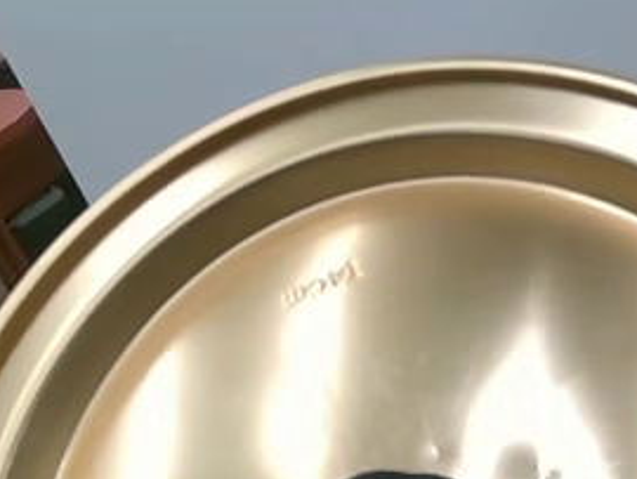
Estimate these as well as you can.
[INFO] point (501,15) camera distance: 0.454 m.
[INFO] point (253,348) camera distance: 0.165 m.
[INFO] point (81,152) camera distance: 0.614 m.
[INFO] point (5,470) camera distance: 0.160 m.
